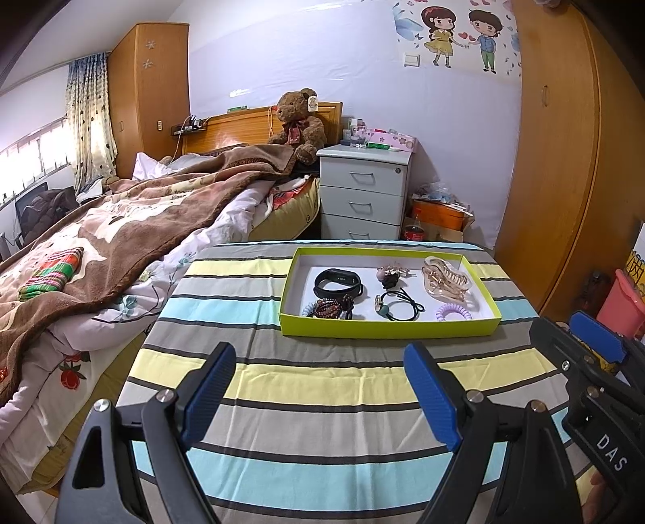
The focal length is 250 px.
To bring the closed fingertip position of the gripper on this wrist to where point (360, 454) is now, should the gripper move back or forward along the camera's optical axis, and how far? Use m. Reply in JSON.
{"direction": "forward", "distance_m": 0.040}

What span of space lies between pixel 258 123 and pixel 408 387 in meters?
1.77

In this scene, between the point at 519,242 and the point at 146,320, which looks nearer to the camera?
the point at 146,320

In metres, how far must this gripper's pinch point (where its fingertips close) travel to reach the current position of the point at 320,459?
0.12

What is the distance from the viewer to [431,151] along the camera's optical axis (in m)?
1.19

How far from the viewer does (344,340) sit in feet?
0.91

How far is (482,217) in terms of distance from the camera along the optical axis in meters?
1.25

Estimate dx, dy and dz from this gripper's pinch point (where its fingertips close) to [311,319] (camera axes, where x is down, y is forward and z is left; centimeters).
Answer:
(0.9, 12.9, 0.7)

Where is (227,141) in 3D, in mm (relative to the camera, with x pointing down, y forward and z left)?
(-1039, 1601, 696)

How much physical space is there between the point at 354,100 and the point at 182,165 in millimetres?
1208

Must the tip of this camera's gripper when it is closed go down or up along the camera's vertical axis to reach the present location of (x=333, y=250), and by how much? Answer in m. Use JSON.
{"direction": "up", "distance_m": 0.077}

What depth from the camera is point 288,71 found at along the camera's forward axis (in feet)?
4.02

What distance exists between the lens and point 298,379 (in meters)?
0.24

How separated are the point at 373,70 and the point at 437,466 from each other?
65.44 inches

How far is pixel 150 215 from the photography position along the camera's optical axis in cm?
78.5

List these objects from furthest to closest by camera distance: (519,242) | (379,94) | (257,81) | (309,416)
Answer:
1. (257,81)
2. (379,94)
3. (519,242)
4. (309,416)

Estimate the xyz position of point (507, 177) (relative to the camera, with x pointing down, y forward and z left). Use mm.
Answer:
(-583, 1051, -1104)

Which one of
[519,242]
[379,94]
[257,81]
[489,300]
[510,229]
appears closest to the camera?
[489,300]

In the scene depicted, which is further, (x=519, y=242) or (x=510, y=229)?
(x=510, y=229)

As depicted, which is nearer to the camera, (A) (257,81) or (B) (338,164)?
(B) (338,164)

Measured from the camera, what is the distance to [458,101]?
95.9 centimetres

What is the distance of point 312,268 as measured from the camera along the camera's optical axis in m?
0.39

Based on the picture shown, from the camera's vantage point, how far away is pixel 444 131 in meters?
1.09

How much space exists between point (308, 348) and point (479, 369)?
0.667ft

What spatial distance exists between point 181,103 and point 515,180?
2.59 meters

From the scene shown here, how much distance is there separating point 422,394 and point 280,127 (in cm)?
169.5

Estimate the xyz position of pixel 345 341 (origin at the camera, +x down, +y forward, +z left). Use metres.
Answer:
(0.073, 0.277, -0.030)
